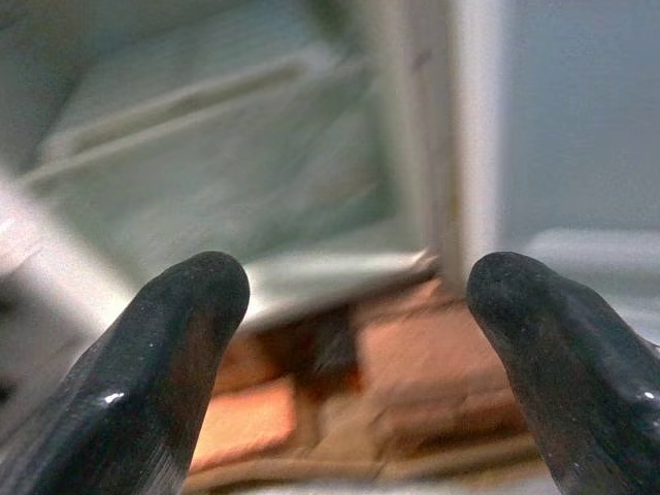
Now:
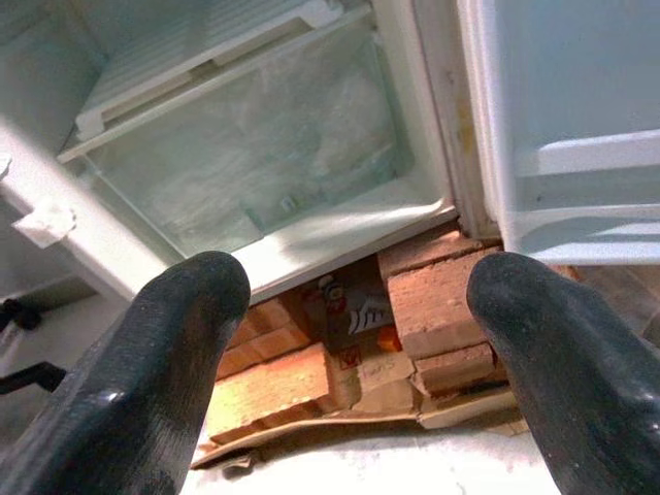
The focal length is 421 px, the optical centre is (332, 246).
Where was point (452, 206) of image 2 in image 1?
[431, 258]
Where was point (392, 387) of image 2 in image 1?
[356, 431]
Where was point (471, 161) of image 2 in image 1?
[455, 225]
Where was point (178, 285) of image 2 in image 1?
on the gripper
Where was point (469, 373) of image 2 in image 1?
[435, 427]
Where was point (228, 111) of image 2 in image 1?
[210, 145]
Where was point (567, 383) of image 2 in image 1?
on the gripper
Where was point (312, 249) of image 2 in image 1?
[288, 286]
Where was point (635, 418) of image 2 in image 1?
on the gripper
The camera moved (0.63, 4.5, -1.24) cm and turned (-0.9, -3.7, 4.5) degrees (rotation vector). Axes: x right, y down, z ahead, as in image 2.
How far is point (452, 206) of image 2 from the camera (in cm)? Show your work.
Match in image 1: (431, 258)
Lens distortion: small
Corrected for the turn = (431, 258) rotated by (0.9, 3.7, -4.5) degrees = (461, 243)
Parallax in y = 243 - 206 = 37 px
Pixels from centre = 243 - 246 = -3 px
Depth = (focal length * move down - pixels from centre * move ahead) / parallax = (421 * 4.5 - (-3) * (-1.24)) / 37 = (1894.5 - 3.72) / 37 = 1890.78 / 37 = 51.1 cm
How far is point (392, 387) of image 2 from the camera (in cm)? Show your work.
Match in image 1: (356, 431)
Lens distortion: small
Corrected for the turn = (356, 431) rotated by (0.9, 3.7, -4.5) degrees = (397, 421)
Parallax in y = 421 - 387 = 34 px
Pixels from centre = 421 - 246 = 175 px
Depth = (focal length * move down - pixels from centre * move ahead) / parallax = (421 * 4.5 - 175 * (-1.24)) / 34 = (1894.5 - (-217)) / 34 = 2111.5 / 34 = 62.1 cm
